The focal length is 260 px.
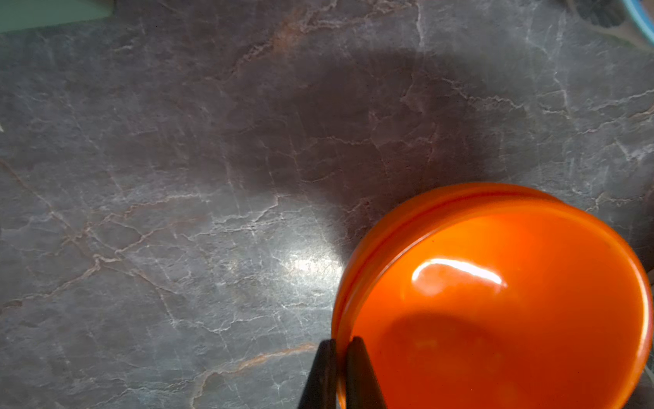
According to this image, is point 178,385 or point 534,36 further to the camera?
point 178,385

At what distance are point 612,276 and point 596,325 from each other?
0.022 meters

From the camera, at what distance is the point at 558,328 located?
105 millimetres

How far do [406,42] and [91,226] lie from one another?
18.6 cm

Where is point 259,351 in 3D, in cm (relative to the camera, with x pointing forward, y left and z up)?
(17.4, 4.4, -9.0)

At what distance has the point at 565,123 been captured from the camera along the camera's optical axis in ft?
0.434

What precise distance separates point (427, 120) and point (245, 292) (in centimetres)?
13.8

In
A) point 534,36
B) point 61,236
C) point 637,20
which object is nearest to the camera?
point 637,20

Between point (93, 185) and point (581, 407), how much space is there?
9.39 inches

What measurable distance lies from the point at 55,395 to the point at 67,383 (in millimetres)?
13

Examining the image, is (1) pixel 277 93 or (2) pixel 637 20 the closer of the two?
(2) pixel 637 20

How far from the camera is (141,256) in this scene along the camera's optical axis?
153 mm

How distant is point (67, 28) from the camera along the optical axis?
12.0 centimetres

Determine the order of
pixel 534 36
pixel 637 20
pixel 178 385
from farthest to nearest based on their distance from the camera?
pixel 178 385 → pixel 534 36 → pixel 637 20

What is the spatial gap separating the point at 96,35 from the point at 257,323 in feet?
0.522

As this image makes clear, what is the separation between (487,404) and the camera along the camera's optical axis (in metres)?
0.112

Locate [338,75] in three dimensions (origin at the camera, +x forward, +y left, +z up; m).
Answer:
(0.126, -0.006, 0.059)

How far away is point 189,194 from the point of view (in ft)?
0.468

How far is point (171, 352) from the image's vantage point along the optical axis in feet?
0.569

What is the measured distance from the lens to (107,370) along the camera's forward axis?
0.581ft

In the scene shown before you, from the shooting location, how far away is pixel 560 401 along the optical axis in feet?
0.330

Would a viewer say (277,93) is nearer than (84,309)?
Yes

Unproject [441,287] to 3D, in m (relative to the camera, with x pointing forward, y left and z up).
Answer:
(0.131, -0.059, -0.040)
